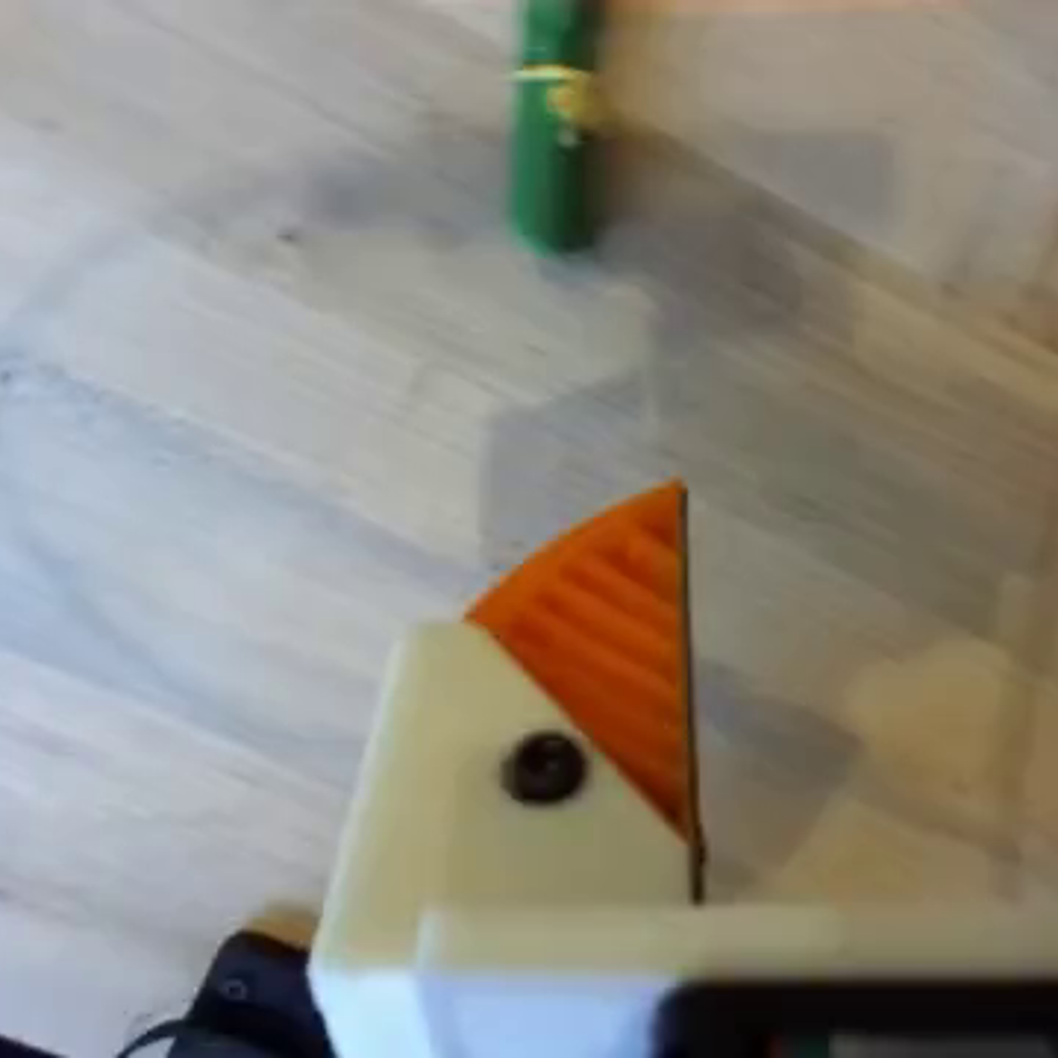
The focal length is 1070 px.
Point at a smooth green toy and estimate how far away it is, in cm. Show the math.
Pixel: (559, 107)
Edges: (516, 124), (598, 129)
Apparent span = sqrt((598 - 516)^2 + (129 - 124)^2) = 82 px
Real span: about 2.3 cm
Distance = focal length * real span / apparent span = 1070 * 2.3 / 82 = 30.0 cm
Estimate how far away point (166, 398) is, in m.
0.320
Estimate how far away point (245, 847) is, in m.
0.339
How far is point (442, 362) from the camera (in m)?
0.327
